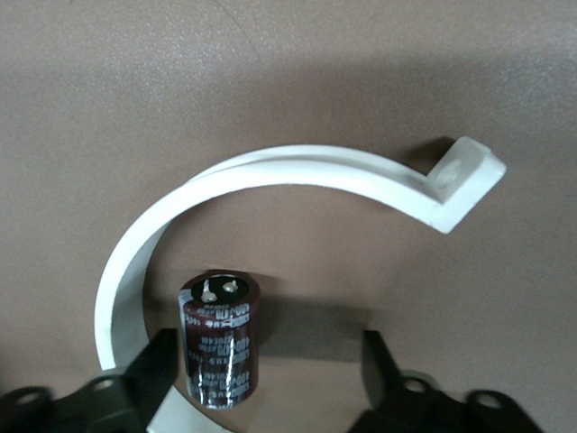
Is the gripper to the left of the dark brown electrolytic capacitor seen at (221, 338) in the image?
No

